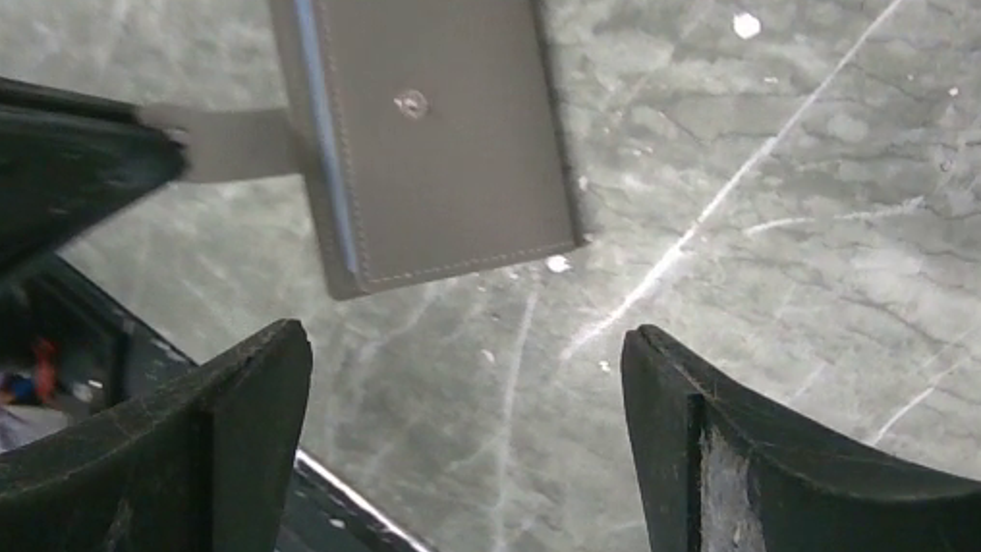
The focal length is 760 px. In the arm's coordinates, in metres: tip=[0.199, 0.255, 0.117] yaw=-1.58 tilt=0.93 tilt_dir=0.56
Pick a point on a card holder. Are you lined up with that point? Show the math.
Card holder: at (425, 138)
Spot straight below the gripper: (680, 259)
Error right in the picture: about -0.059 m
Error up in the picture: about 0.036 m
Picture right, in the arm's axes = (cos(yaw), sin(yaw)) = (cos(-1.58), sin(-1.58)) = (-0.009, -1.000)
Picture up, in the arm's axes = (-sin(yaw), cos(yaw)) = (1.000, -0.009)
Move = error right * picture right + error up * picture up = -0.059 * (-0.009, -1.000) + 0.036 * (1.000, -0.009) = (0.037, 0.059) m
New position = tip + move = (0.199, 0.255) + (0.037, 0.059) = (0.236, 0.314) m
Length of the move = sqrt(0.037^2 + 0.059^2) = 0.070 m
Lined up (within 0.02 m)? 0.070 >= 0.02, so no
